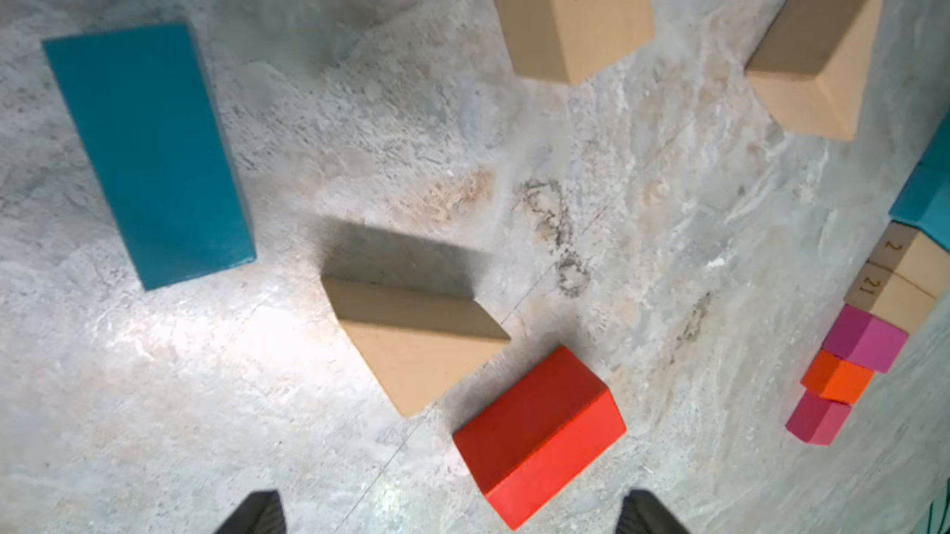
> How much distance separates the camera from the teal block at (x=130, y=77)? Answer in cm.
9.0 cm
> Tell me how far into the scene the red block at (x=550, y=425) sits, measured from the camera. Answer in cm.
17.4 cm
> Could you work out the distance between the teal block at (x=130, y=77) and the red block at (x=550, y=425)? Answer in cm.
15.9 cm
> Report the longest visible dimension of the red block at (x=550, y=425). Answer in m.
0.057 m
